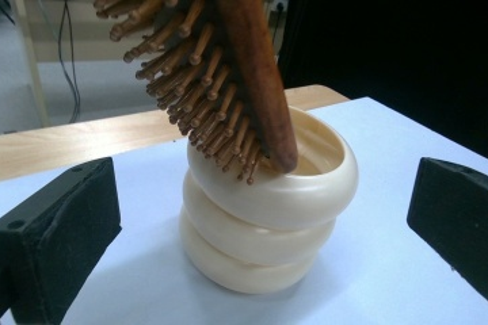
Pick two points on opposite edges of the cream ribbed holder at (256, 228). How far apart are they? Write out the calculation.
Physical span: about 11.9 cm
Opposite edges: (181, 236), (357, 173)
Apparent span = sqrt((357 - 181)^2 + (236 - 173)^2) = 187 px
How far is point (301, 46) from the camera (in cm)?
129.5
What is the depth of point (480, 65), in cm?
79.0
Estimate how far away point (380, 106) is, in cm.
50.4
